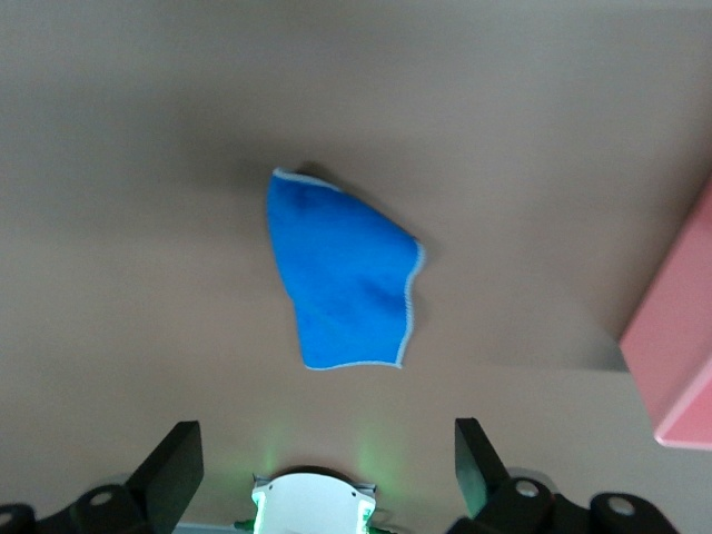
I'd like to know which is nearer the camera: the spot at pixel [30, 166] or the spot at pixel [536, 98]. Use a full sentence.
Of the two, the spot at pixel [30, 166] and the spot at pixel [536, 98], the one nearest the camera is the spot at pixel [536, 98].
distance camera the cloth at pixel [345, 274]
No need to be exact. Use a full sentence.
The cloth at pixel [345, 274] lies at roughly 383 mm from the camera.
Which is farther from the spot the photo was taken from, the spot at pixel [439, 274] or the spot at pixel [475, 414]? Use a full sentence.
Comparing the spot at pixel [439, 274] with the spot at pixel [475, 414], the object at greater depth is the spot at pixel [475, 414].
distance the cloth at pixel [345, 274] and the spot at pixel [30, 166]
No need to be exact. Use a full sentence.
The distance separating the cloth at pixel [345, 274] and the spot at pixel [30, 166] is roughly 279 mm.
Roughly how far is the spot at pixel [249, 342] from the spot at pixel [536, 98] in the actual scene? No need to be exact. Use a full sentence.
Measured point to point, the spot at pixel [249, 342] and the spot at pixel [536, 98] are 357 mm apart.
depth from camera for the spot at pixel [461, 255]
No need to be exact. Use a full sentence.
The z-distance from the camera to the spot at pixel [461, 255] is 381 mm.
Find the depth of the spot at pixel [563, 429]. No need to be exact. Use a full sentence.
From the viewpoint of this photo, the spot at pixel [563, 429] is 525 mm away.
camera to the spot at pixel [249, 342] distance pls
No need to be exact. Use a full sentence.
The picture puts the spot at pixel [249, 342] at a depth of 469 mm.
